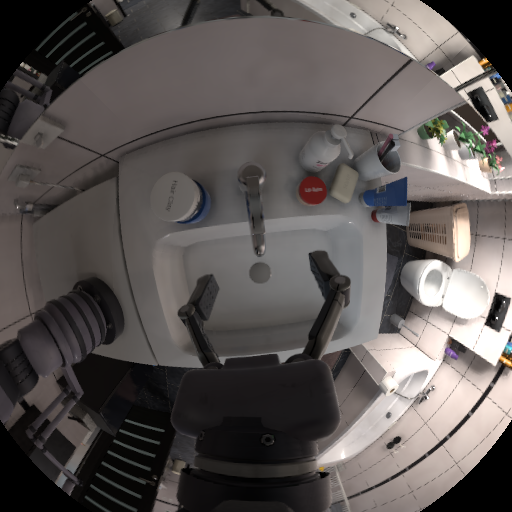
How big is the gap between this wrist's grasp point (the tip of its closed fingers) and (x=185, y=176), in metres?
0.208

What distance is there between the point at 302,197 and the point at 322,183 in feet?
0.169

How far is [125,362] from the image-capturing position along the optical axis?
2.939ft

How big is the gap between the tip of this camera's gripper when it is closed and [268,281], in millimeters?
370

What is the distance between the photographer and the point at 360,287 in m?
0.398

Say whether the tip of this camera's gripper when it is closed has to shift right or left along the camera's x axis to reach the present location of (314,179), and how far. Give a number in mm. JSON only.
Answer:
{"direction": "right", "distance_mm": 107}

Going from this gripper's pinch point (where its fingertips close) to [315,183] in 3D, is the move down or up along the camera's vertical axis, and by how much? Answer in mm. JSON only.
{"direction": "up", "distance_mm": 153}

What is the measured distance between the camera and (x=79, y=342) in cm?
23.2

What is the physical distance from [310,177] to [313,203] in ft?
0.167

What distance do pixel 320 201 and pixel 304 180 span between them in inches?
1.96

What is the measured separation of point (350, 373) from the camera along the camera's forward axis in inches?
50.61

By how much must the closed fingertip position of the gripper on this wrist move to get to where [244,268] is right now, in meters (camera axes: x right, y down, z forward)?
(-0.034, 0.018, 0.357)

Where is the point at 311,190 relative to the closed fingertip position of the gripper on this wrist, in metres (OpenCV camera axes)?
(0.100, -0.138, 0.189)

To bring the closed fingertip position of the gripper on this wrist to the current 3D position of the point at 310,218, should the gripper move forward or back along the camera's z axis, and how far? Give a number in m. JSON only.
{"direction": "forward", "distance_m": 0.243}

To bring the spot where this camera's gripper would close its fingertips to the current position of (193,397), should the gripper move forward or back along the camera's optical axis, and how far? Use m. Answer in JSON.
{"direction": "back", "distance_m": 0.084}

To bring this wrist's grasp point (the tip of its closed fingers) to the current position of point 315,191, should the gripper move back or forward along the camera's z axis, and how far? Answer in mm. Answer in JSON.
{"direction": "forward", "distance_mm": 190}

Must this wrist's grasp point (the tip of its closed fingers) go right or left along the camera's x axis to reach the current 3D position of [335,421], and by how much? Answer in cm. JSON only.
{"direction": "right", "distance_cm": 1.7}

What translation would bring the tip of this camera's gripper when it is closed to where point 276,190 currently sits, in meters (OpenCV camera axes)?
(0.038, -0.149, 0.227)

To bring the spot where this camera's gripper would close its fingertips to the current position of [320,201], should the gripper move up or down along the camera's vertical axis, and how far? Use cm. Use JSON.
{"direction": "up", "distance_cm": 11.9}

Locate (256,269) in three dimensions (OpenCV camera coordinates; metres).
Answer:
(0.001, 0.036, 0.485)
